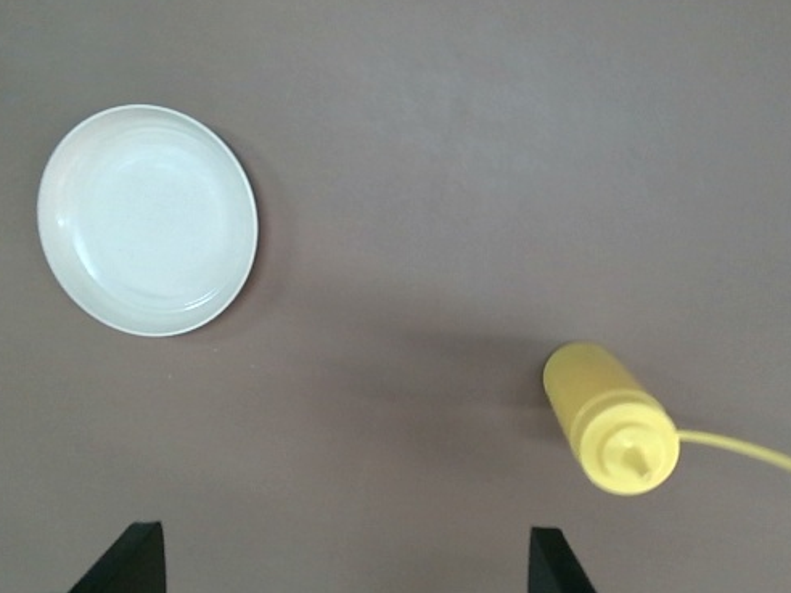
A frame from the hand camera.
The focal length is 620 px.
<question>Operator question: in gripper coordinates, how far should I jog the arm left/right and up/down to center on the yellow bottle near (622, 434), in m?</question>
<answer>You'd move 0.153 m to the right and 0.037 m down.</answer>
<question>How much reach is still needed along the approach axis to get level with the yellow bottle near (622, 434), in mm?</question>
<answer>It's 210 mm.</answer>
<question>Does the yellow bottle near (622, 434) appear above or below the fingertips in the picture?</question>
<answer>In the picture, the yellow bottle near (622, 434) is above the fingertips.</answer>
